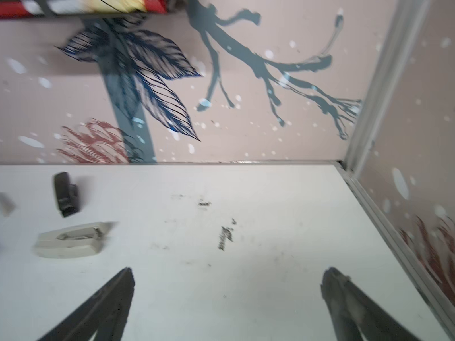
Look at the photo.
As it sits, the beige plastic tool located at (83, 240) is 3 cm tall.
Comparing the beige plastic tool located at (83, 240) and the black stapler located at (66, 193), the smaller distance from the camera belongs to the beige plastic tool.
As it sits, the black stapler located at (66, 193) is 5 cm tall.
